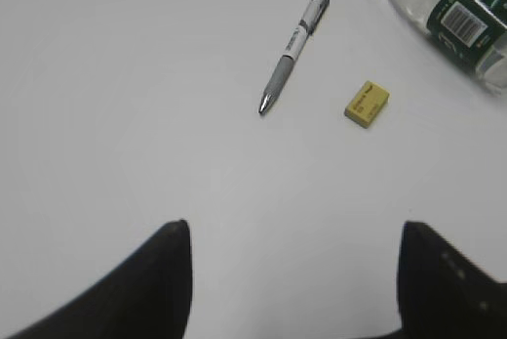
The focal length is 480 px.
(1) With a forward move of 17 cm, do the fingertips end up short of where they'd be level with the yellow eraser near column 370, row 100? (yes/no)
Solution: Yes
(2) Is the yellow eraser near column 370, row 100 to the right or left of the gripper in the image?
Solution: Right
(3) Considering only the image's vertical axis, to reach the yellow eraser near column 370, row 100, which way does the pen near column 320, row 0 need to move?
Solution: Down
(4) Which side of the gripper jaws is the pen near column 320, row 0 on in the image, right or left?
Solution: Right
